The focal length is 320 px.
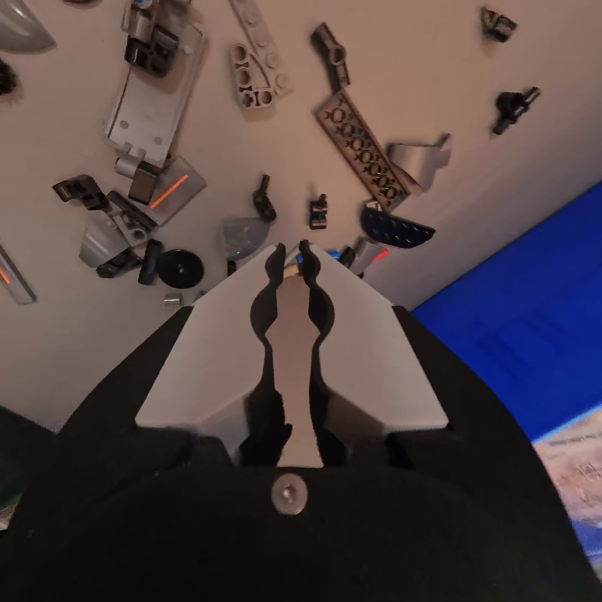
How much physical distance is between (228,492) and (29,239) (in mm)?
162

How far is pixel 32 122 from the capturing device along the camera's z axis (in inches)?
4.74

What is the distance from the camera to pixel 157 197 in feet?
0.47

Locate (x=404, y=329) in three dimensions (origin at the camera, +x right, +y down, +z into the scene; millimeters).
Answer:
(28, 7, 88)

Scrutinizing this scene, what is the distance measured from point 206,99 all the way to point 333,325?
0.11 m

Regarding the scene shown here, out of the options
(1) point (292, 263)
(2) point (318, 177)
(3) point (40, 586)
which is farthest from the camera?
(1) point (292, 263)

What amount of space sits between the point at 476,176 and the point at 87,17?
191 mm

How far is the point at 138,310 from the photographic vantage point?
0.18 metres

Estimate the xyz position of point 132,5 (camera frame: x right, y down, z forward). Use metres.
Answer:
(-0.054, -0.095, 0.092)

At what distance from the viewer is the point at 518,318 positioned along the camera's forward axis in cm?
16.4

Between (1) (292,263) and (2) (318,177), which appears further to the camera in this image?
(1) (292,263)

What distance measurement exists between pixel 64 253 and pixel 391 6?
7.32 inches

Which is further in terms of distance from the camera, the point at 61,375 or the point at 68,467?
the point at 61,375

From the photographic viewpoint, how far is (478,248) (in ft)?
0.66

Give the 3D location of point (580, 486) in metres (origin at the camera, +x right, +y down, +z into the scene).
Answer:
(0.124, 0.081, 0.150)

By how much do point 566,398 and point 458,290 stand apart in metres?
0.09

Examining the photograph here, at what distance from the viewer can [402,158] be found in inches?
5.90

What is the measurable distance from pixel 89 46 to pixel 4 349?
0.16 meters

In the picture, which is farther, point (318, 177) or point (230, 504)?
point (318, 177)

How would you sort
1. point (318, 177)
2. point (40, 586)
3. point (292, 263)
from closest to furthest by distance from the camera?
point (40, 586)
point (318, 177)
point (292, 263)

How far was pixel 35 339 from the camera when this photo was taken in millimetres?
177

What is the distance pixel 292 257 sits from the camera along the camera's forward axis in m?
0.17

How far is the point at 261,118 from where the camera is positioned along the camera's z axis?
0.444 feet
